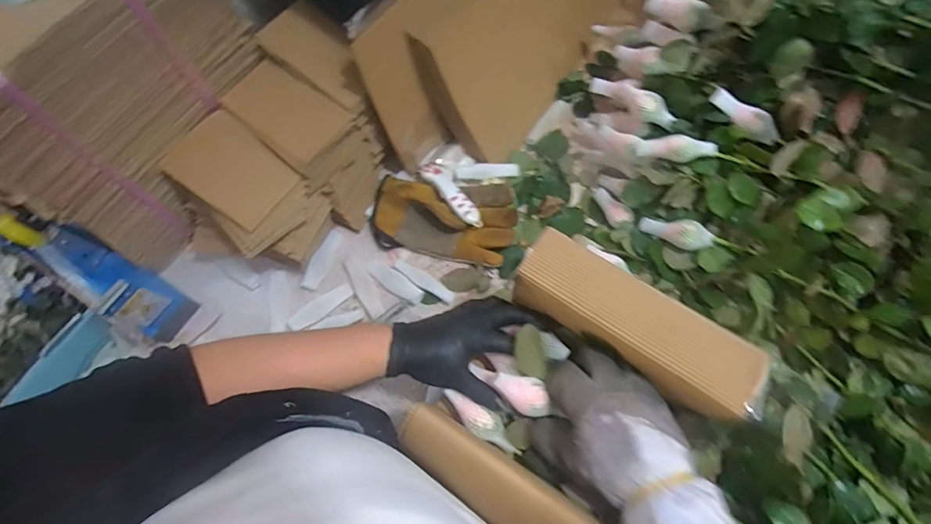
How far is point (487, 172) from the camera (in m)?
0.64
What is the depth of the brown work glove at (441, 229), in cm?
61.2
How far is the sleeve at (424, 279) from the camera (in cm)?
61.0
